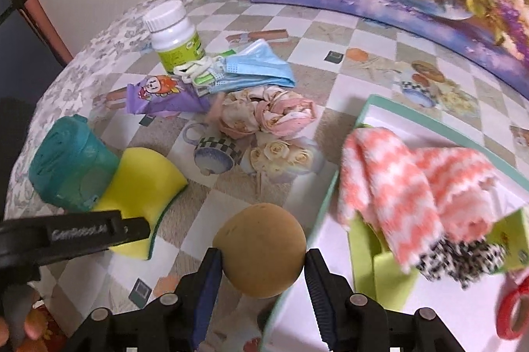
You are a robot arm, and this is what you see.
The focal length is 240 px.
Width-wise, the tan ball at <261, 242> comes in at 47 mm.
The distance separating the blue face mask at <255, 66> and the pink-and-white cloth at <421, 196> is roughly 191 mm.
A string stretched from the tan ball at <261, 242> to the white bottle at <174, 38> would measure 248 mm.
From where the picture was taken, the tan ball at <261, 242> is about 117 mm away.
